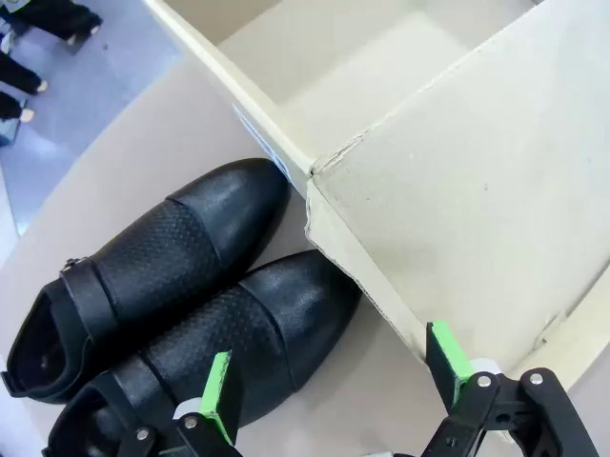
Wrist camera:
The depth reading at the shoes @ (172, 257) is 21.3 cm.
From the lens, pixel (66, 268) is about 19.3 cm away.
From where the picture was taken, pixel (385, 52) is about 26.0 cm away.
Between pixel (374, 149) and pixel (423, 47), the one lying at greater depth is pixel (423, 47).
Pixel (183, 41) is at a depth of 16.0 cm.
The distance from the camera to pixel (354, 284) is 23.0 cm.
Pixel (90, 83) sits 139.8 cm from the camera.
